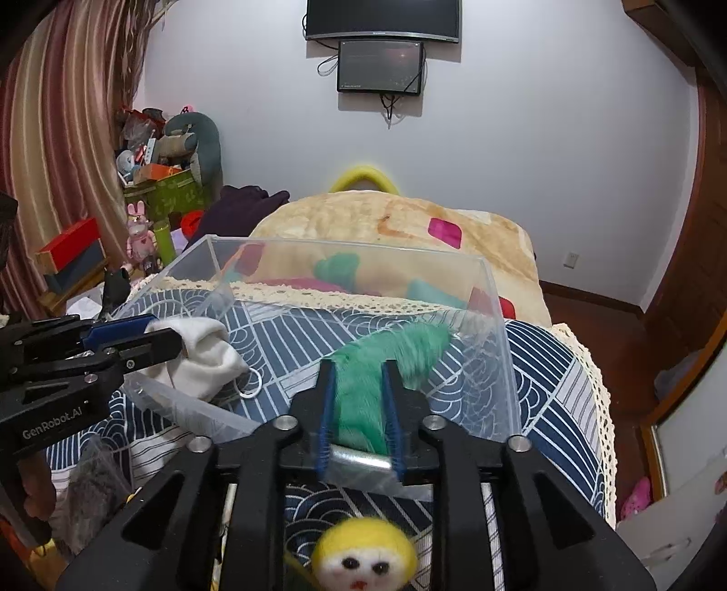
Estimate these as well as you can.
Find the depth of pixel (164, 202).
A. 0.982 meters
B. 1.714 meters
A
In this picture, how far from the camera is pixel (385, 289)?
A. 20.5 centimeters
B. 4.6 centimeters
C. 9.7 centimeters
A
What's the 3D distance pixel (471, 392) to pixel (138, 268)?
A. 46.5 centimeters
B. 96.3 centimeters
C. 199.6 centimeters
B
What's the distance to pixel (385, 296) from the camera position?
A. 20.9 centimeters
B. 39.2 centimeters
A
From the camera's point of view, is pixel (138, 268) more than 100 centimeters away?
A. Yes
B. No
B
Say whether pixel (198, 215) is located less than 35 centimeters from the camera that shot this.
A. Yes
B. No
B
